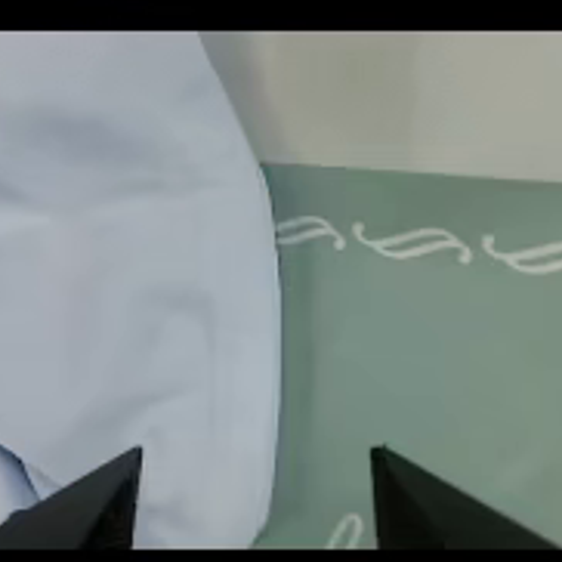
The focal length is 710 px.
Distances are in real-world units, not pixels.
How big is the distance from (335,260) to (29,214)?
0.371 ft

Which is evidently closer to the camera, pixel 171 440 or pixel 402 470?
pixel 402 470

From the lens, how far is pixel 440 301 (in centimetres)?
19.9

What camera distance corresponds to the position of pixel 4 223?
0.253 m

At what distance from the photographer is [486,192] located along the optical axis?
0.189 meters

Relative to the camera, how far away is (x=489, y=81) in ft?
0.605

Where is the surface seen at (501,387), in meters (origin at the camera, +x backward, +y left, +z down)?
(-0.197, -0.061, 0.030)

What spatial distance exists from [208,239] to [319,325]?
0.045 metres

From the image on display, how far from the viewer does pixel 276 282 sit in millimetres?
217

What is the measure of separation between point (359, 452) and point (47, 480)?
0.127m

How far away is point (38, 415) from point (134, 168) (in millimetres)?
107

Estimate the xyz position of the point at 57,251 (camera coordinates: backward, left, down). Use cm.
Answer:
(-24.7, 7.9, -1.0)

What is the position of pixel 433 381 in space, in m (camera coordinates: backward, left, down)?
(-0.204, -0.044, 0.029)

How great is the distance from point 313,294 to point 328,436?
46 mm

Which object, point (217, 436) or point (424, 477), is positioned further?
point (217, 436)

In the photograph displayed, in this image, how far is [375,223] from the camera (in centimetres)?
20.2

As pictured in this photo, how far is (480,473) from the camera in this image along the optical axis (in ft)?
0.670

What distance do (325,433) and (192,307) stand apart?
5.9cm

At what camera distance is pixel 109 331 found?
0.804 feet

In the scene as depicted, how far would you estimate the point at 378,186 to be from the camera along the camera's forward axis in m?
0.200
